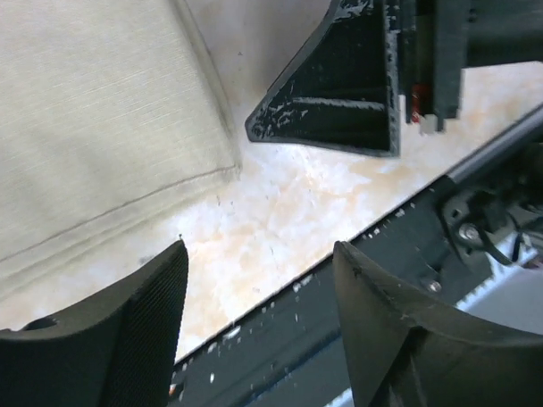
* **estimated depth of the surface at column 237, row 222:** 0.265 m.
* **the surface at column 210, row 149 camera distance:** 0.244 m.
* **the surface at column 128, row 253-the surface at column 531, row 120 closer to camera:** The surface at column 128, row 253.
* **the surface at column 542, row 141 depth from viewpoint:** 0.316 m.
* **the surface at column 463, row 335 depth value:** 0.064 m.
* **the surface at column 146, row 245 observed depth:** 0.248 m.
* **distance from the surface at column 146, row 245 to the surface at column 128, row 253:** 0.012 m.
